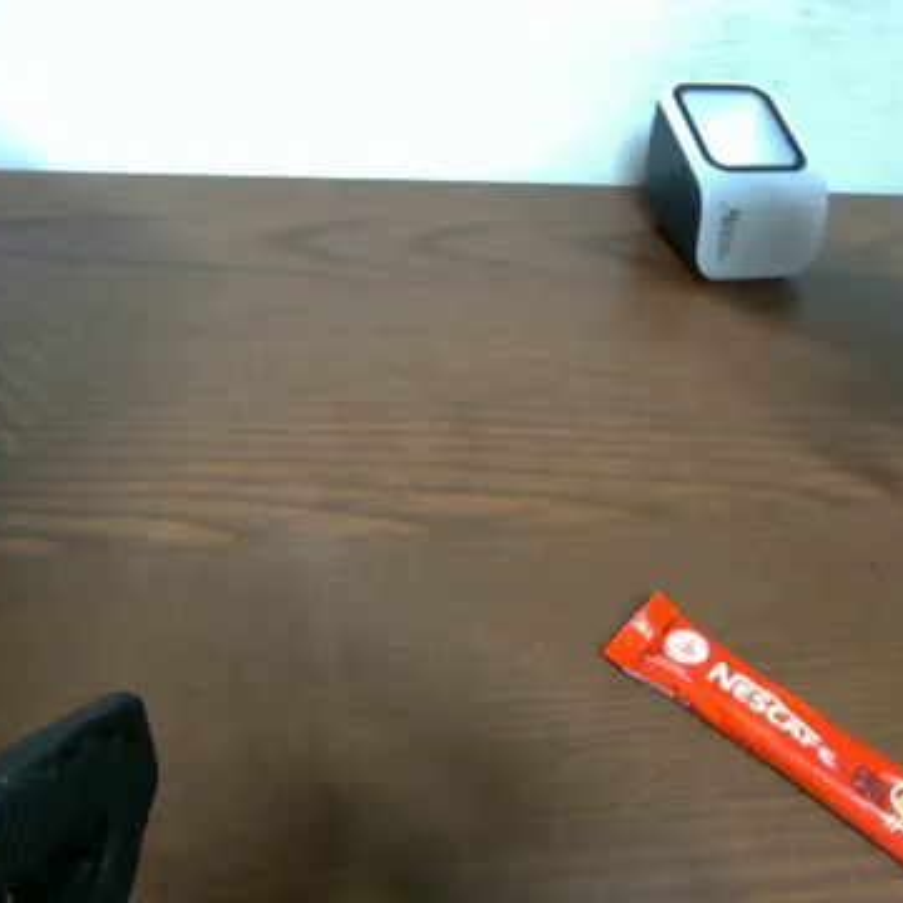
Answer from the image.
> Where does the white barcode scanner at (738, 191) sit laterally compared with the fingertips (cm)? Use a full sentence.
The side-to-side move that centers the gripper on the white barcode scanner at (738, 191) is 12.0cm right.
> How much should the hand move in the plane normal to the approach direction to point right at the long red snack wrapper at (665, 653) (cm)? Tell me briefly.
It's 4.6cm right and 11.4cm down in the gripper's frame.
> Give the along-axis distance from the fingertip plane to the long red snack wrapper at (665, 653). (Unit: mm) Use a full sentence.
Along where the gripper points, the separation between its tips and the long red snack wrapper at (665, 653) is 152mm.
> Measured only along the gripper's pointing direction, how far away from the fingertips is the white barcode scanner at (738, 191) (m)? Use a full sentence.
Looking down the gripper's axis, the fingertips are behind the white barcode scanner at (738, 191) by 0.429m.
